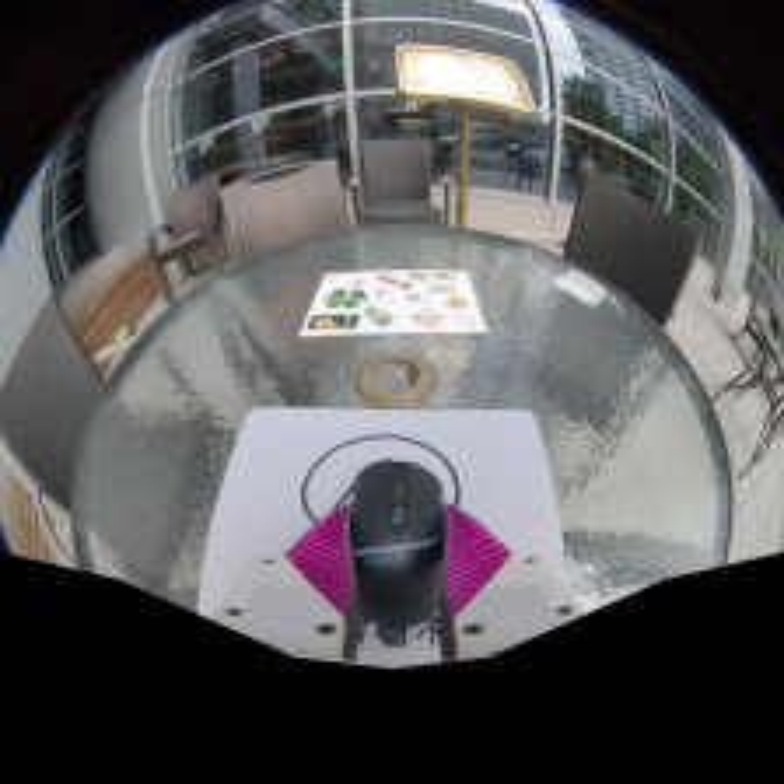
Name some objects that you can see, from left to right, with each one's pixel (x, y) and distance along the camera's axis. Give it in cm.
brown wicker chair: [194, 225], 204.4 cm
brown wicker chair: [285, 204], 100.5 cm
sticker sheet: [393, 302], 38.3 cm
brown wicker chair: [397, 173], 193.3 cm
beige tape roll: [421, 369], 29.7 cm

